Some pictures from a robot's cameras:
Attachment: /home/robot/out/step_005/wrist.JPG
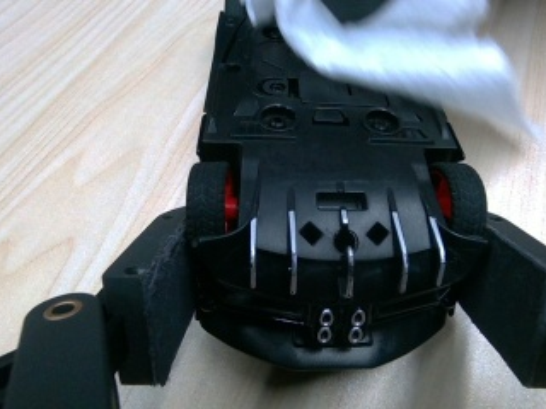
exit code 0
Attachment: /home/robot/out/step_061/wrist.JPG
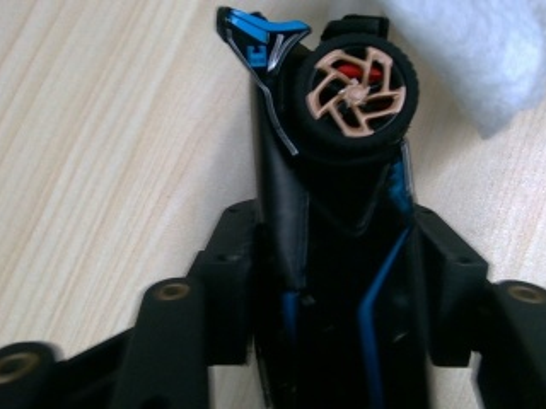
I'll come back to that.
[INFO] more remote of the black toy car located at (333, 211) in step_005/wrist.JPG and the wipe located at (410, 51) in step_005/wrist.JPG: The wipe.
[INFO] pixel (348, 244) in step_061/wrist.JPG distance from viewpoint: 7 centimeters.
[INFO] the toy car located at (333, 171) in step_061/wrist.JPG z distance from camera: 7 centimeters.
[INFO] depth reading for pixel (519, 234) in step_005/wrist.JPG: 7 centimeters.
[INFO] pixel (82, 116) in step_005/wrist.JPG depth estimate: 16 centimeters.
